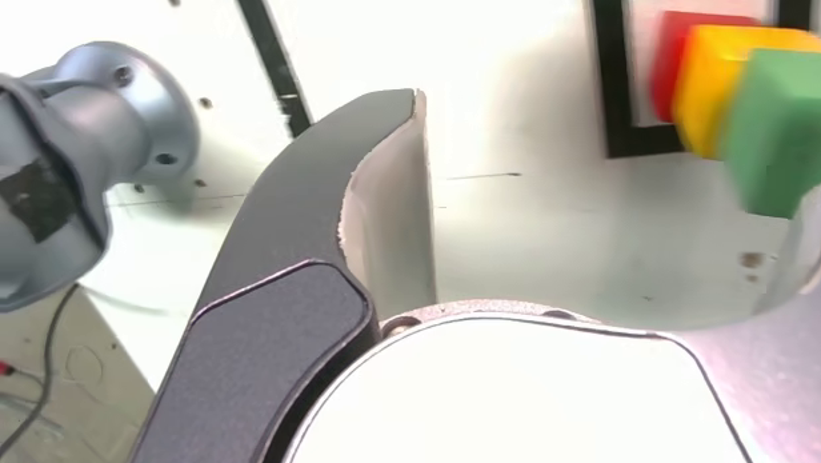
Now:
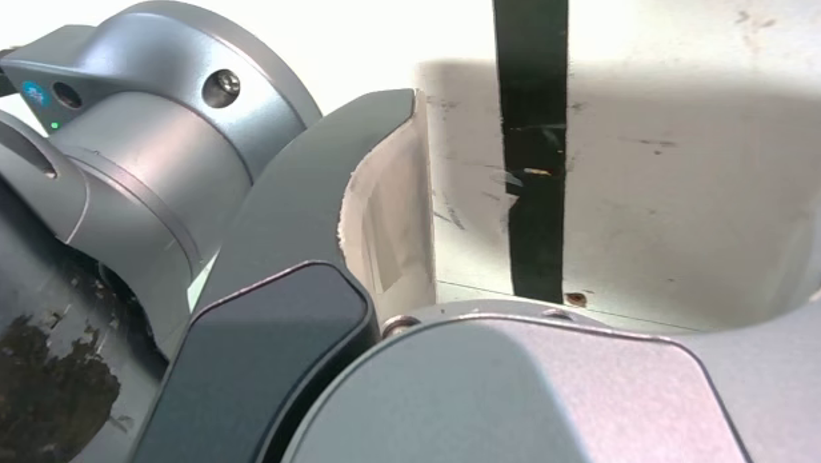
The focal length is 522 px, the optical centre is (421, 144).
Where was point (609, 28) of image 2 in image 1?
[286, 10]
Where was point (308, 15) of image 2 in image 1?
[163, 33]
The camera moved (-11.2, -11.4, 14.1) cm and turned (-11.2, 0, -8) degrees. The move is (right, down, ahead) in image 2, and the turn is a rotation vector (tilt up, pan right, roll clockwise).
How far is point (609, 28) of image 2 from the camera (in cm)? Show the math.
Same point in image 1: (286, 10)
Lens distortion: small
Corrected for the turn = (286, 10) rotated by (11.2, 0, 8) degrees = (305, -125)
Disparity in x = 305 - 609 = -304 px
Pixels from centre = 305 - 421 = -116 px
Depth = (focal length * move right - pixels from centre * move ahead) / disparity = (522 * (-11.2) - (-116) * 14.1) / (-304) = (-5846.4 - (-1635.6)) / (-304) = -4210.8 / (-304) = 13.9 cm
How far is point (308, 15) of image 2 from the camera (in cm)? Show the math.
Same point in image 1: (163, 33)
Lens distortion: small
Corrected for the turn = (163, 33) rotated by (11.2, 0, 8) degrees = (171, -118)
Disparity in x = 171 - 308 = -137 px
Pixels from centre = 171 - 421 = -250 px
Depth = (focal length * move right - pixels from centre * move ahead) / disparity = (522 * (-11.2) - (-250) * 14.1) / (-137) = (-5846.4 - (-3525)) / (-137) = -2321.4 / (-137) = 16.9 cm
